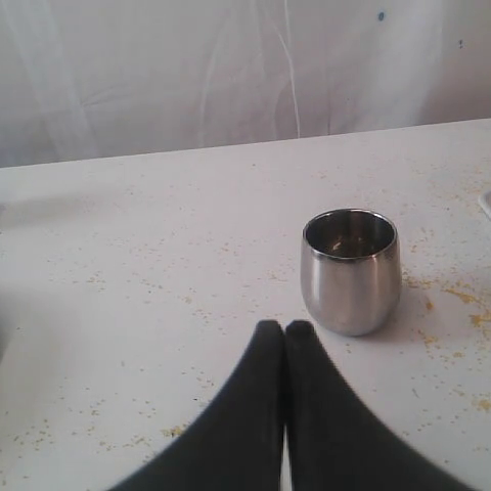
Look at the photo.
What width must the gripper clear to close on the small steel cup at column 349, row 271? Give it in meters. Return JSON. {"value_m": 0.072}
